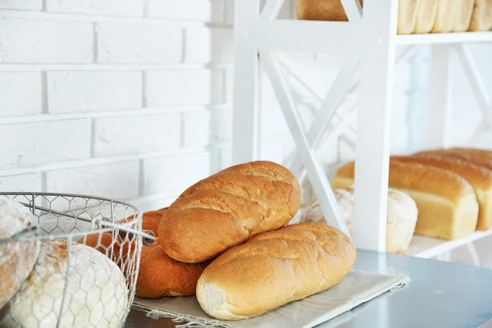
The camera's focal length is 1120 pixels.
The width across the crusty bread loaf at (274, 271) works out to 0.10 m.
